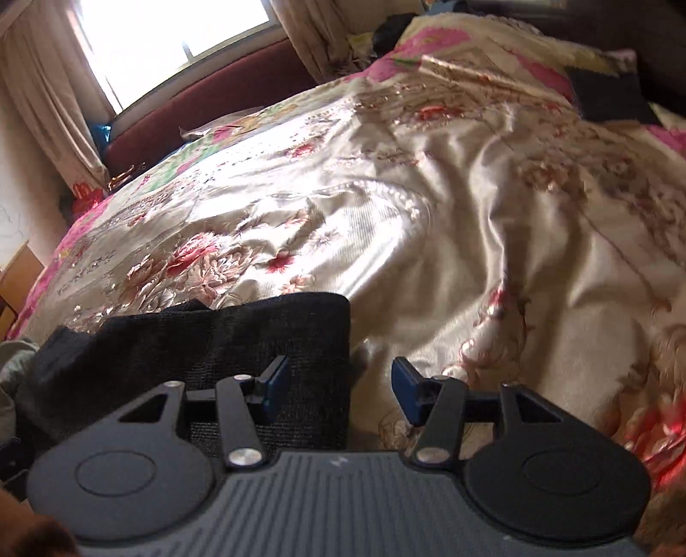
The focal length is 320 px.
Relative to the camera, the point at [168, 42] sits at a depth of 62.6 inches.
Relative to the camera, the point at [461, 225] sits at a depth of 10.9 inches.
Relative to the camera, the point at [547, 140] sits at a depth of 12.5 inches.
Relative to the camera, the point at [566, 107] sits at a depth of 13.3 inches.
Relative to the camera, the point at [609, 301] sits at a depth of 6.3 inches.
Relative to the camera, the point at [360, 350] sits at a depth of 8.9 inches.
